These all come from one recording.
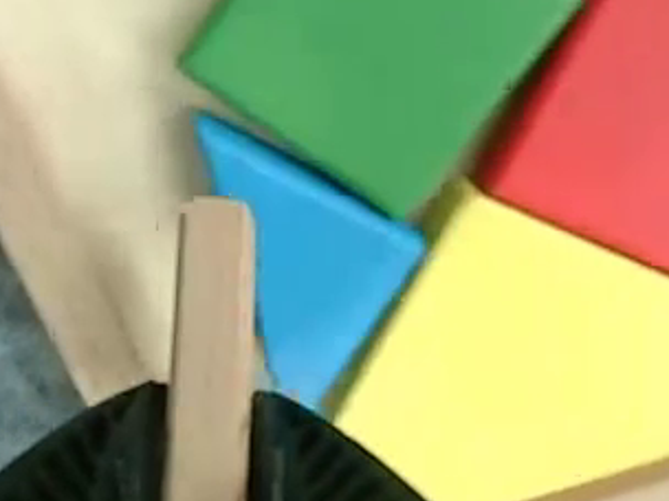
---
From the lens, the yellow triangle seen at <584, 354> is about 13.8 centimetres away.
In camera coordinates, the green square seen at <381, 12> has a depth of 11.7 centimetres.
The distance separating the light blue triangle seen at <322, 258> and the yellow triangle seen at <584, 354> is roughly 3.9 centimetres.
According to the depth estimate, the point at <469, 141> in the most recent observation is 13.0 centimetres from the camera.
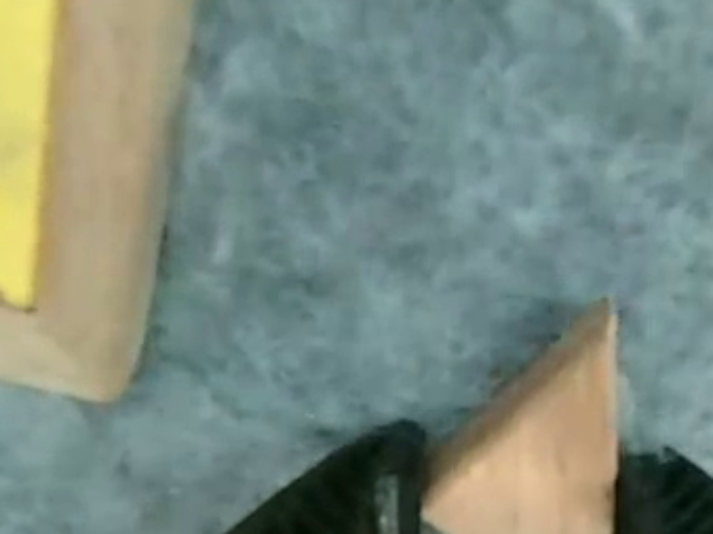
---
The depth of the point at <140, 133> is 9.3 centimetres.
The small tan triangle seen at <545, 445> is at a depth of 9.9 centimetres.
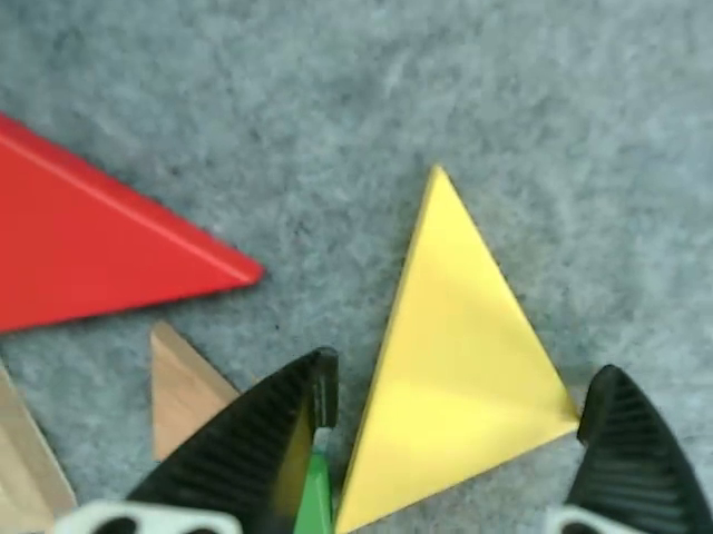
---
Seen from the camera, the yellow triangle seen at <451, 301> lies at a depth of 10.5 centimetres.
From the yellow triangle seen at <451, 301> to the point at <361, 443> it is 4.1 centimetres.
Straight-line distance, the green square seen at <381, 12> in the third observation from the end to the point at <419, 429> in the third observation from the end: 5.9 centimetres.
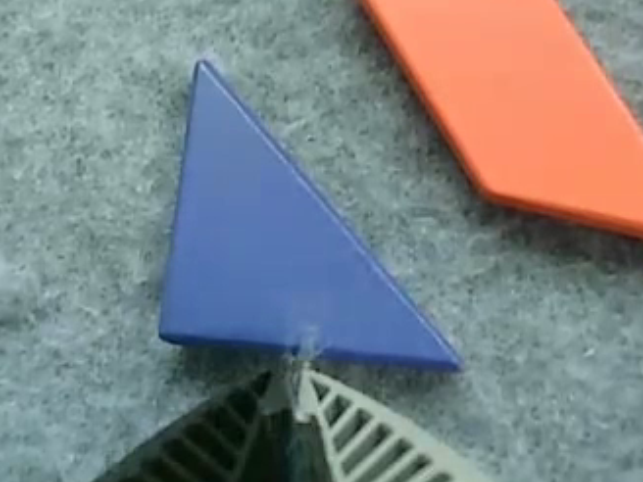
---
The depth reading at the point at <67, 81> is 15.3 centimetres.
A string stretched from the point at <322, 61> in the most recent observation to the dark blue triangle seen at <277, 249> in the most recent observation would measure 3.5 centimetres.
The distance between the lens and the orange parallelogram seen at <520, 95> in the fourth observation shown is 13.4 centimetres.
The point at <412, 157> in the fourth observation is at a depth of 14.4 centimetres.
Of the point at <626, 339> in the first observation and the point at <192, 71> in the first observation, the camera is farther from the point at <626, 339> in the first observation.
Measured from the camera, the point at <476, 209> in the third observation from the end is 9.8 centimetres away.
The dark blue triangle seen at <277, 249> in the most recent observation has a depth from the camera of 13.4 centimetres.
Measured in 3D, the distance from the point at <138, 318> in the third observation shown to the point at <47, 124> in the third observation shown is 4.5 centimetres.
